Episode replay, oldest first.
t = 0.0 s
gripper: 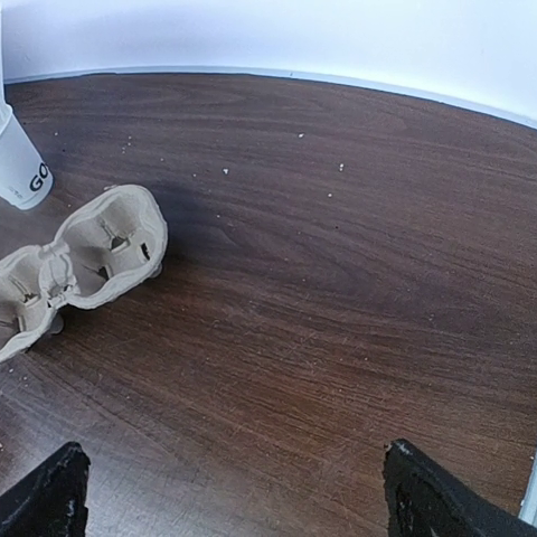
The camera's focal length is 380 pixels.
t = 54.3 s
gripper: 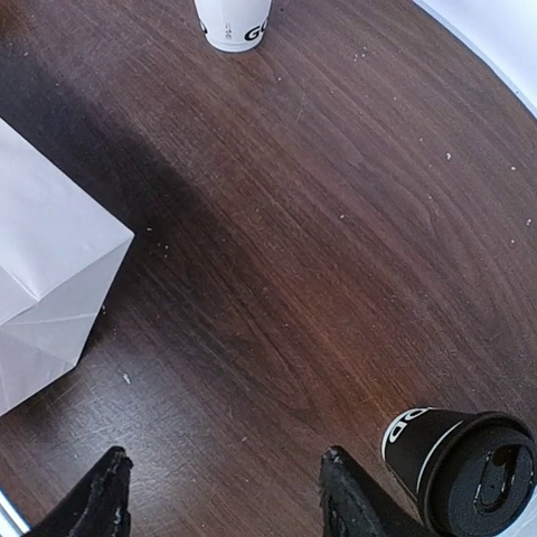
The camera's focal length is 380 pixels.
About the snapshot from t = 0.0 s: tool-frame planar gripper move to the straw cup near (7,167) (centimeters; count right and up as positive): (-24.4, 4.3)
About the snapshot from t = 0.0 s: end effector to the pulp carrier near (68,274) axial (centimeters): 21.2
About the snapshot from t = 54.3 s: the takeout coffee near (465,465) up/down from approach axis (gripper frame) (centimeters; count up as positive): -7.4
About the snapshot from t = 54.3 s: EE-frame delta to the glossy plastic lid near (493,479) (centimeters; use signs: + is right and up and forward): (15.7, -8.8, 3.0)
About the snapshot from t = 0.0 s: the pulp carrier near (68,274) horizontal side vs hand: left
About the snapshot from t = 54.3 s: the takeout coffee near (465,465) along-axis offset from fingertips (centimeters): 3.8
